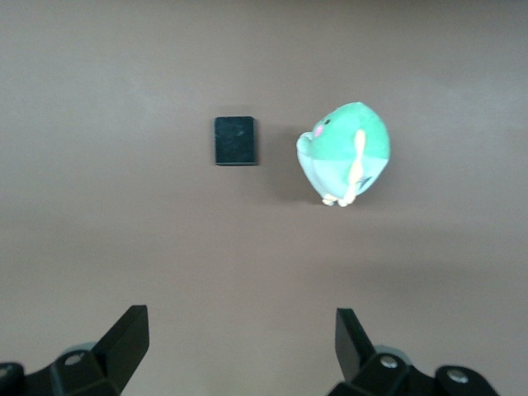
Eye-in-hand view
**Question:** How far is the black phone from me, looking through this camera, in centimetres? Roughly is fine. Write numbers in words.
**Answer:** fifty-seven centimetres

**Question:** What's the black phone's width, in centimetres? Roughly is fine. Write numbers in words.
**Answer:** seven centimetres

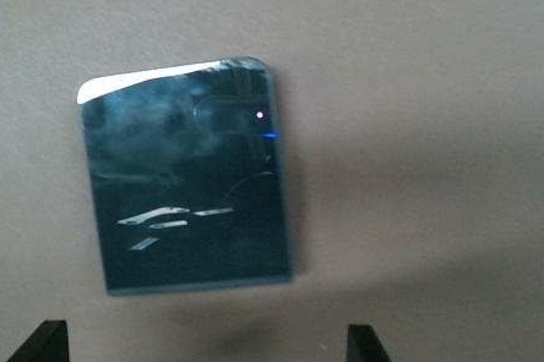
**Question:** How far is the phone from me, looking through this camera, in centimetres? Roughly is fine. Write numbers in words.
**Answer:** eighteen centimetres

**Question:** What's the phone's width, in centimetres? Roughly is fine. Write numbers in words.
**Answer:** eight centimetres

